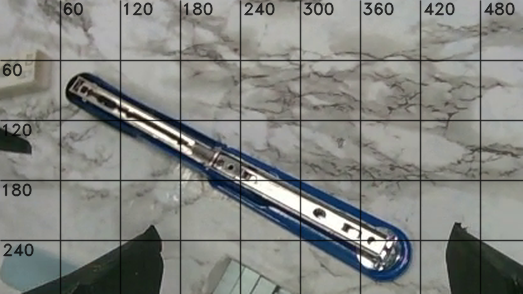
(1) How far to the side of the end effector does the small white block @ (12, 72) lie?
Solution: left by 9.9 inches
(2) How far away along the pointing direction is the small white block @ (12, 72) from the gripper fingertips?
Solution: 10.0 inches
